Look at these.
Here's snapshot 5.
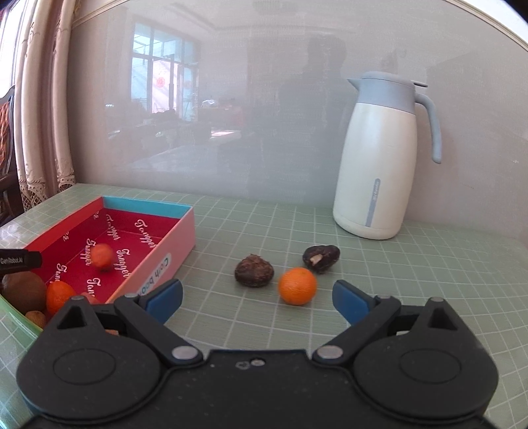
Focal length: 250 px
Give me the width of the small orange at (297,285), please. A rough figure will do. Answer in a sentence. The true width of the small orange at (297,285) is 4 cm.
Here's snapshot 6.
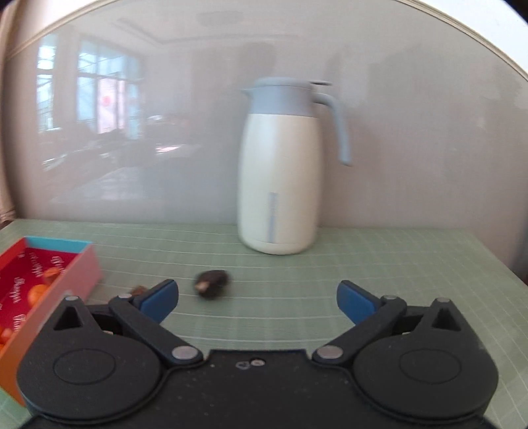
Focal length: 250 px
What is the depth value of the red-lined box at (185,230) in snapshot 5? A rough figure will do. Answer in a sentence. The z-distance from the camera to the red-lined box at (185,230) in snapshot 5 is 28 cm.
